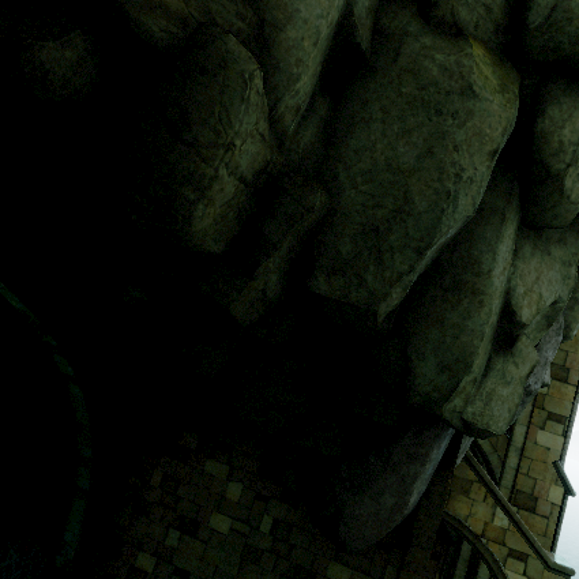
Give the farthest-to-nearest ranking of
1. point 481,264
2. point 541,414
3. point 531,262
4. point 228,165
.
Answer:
point 541,414 → point 531,262 → point 481,264 → point 228,165

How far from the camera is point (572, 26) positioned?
7.50m

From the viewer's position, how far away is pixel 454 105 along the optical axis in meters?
7.31

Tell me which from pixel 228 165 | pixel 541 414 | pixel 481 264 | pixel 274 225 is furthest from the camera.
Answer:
pixel 541 414

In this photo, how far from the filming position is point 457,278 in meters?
8.28

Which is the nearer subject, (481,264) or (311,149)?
(311,149)

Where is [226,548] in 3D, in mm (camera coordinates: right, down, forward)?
(-1545, 6574, 11087)

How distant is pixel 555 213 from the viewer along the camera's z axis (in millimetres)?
8468

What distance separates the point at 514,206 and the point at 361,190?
3388 millimetres

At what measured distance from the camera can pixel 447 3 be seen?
7.49 m

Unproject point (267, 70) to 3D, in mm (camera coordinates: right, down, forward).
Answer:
(-286, -3190, 6546)

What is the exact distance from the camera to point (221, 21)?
5797 mm

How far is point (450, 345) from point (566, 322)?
16.3 feet

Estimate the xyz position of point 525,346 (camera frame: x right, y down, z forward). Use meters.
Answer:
(5.16, 1.26, 8.97)

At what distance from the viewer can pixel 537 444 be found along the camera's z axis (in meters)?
16.5

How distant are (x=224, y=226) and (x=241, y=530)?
842 centimetres

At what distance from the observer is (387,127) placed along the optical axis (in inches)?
300

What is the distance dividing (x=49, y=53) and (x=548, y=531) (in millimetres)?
20495

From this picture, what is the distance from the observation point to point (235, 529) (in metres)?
11.1

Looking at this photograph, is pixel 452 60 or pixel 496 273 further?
pixel 496 273

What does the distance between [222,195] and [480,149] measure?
459cm

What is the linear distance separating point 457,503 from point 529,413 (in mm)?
5983

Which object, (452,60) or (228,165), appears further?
(452,60)
